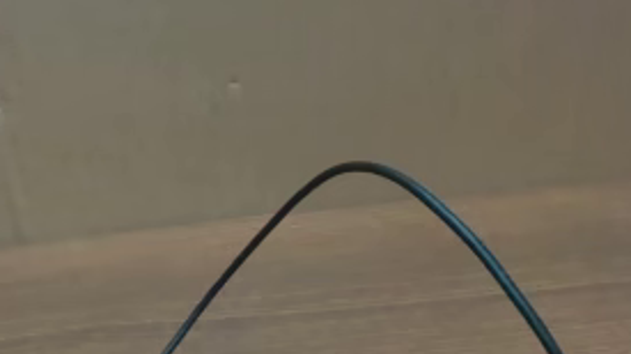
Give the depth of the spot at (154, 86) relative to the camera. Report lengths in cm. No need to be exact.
60
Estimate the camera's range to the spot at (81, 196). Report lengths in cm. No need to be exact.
63
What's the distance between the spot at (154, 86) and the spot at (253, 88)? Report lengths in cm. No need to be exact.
8
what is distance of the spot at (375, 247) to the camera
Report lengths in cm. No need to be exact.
59
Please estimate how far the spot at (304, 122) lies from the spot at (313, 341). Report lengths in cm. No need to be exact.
22
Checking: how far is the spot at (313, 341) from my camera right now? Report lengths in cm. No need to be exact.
47
